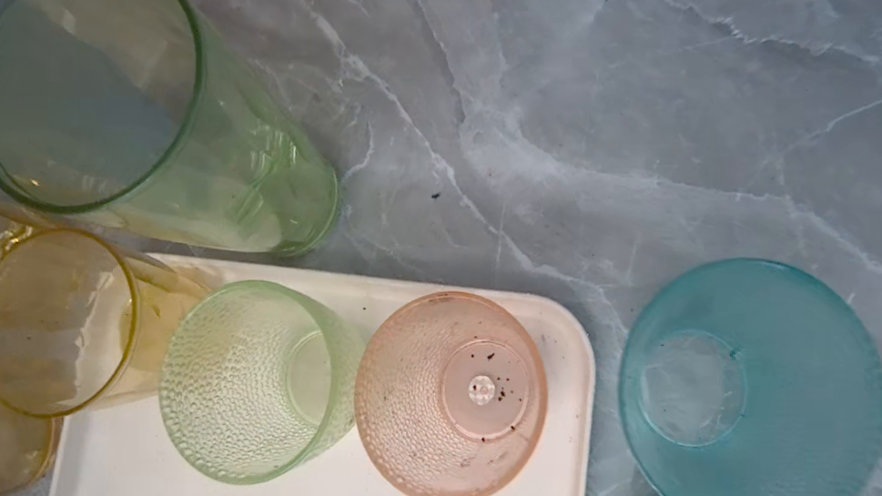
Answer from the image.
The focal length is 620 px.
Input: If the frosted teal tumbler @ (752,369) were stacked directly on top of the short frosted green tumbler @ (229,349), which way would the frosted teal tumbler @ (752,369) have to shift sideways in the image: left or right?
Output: Left
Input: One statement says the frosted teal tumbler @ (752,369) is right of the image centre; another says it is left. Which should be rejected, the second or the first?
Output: The second
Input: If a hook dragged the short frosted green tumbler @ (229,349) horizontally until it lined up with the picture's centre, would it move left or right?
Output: Right
